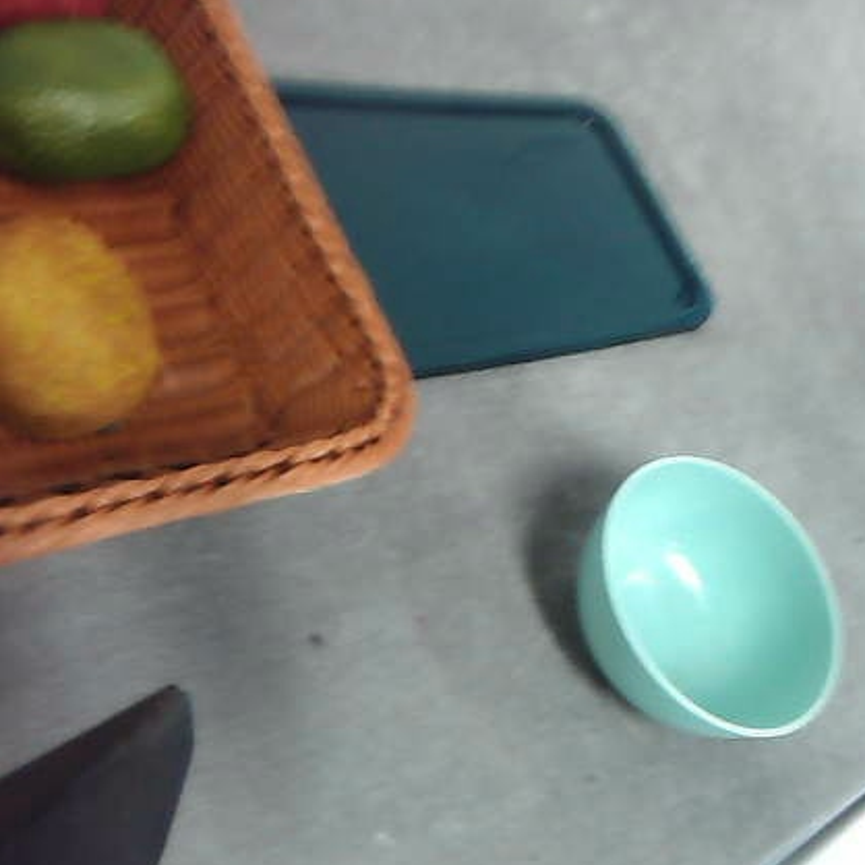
> The yellow-brown fruit within 10 cm of the fingers' ends?
no
> The mint-teal bowl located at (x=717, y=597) within 40 cm of the fingers' ends?
yes
> The basket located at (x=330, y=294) within 20 cm of the fingers' ends?
no
> The plate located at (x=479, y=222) within 82 cm of the fingers' ends?
yes
